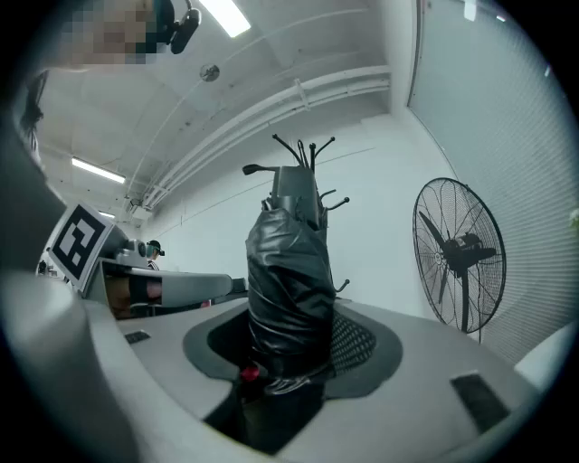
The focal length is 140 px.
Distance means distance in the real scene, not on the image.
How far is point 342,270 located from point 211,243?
1793mm

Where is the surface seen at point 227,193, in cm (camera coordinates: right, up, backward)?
(-94.1, 53.0, -190.4)

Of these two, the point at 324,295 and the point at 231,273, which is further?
the point at 231,273

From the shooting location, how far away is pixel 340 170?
132.6cm

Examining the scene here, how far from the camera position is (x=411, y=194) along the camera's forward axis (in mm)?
998

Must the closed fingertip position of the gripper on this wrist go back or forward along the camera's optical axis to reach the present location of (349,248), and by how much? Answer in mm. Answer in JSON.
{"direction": "forward", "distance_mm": 1055}

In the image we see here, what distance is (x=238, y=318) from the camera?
2.93 inches

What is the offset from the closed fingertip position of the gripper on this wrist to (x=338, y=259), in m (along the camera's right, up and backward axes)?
(0.444, -0.225, -1.072)

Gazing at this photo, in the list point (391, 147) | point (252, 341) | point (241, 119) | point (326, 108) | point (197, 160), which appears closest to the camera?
point (252, 341)

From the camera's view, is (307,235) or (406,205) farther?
(406,205)

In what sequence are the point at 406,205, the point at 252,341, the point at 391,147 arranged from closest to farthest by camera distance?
the point at 252,341 → the point at 406,205 → the point at 391,147

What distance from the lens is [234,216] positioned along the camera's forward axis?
1.76 m

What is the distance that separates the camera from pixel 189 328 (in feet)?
0.16

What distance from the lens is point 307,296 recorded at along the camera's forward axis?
3.19 inches

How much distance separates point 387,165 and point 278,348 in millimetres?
1616

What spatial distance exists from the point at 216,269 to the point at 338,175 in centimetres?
193.3

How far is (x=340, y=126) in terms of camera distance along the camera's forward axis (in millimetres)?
1417

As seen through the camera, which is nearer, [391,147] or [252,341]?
[252,341]

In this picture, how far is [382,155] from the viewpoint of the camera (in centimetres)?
117.1

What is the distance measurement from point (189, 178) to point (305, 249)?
3.42 m

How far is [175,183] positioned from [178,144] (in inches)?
31.89

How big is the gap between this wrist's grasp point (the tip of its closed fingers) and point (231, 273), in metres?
1.75

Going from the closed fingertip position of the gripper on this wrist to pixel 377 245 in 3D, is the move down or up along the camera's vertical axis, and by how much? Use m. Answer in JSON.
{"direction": "down", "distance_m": 0.088}

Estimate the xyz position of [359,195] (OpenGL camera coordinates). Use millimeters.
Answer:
(663, 322, -1208)

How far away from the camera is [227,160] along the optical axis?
2031 mm

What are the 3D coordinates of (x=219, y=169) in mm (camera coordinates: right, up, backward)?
(-1218, 1026, -2080)

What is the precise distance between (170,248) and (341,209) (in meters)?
3.37
